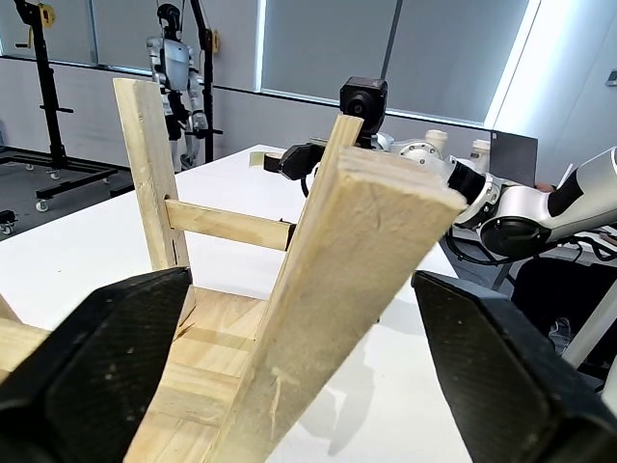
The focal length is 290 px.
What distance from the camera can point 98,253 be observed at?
16.73 inches

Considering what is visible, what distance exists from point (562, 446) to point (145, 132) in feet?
0.87

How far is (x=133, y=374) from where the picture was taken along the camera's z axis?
6.9 centimetres

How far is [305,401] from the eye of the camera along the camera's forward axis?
0.11m

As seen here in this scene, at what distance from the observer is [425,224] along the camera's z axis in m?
0.07

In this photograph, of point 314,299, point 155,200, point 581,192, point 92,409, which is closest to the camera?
point 92,409

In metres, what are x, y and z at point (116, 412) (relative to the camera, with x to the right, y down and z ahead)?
(-0.042, 0.035, 0.064)

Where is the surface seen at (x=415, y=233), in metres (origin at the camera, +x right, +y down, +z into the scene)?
(0.026, -0.004, 0.071)

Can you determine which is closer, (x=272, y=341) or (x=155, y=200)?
(x=272, y=341)

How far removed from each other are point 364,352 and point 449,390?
27.1 centimetres

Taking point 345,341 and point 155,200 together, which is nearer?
point 345,341

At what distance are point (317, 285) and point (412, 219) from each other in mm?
29

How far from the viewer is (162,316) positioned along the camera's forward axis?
8.1 cm

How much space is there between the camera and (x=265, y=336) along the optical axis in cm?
9.4

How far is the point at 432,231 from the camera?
0.07 metres

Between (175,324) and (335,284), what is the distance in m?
0.05

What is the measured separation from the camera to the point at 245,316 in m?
0.34

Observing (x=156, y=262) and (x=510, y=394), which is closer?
(x=510, y=394)

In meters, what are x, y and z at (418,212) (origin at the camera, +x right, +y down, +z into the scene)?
(0.026, -0.009, 0.068)

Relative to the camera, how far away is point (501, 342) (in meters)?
0.06

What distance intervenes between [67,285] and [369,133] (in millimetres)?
391

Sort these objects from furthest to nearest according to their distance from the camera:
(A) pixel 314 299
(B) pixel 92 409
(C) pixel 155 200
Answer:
(C) pixel 155 200 → (A) pixel 314 299 → (B) pixel 92 409

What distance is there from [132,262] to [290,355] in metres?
0.41
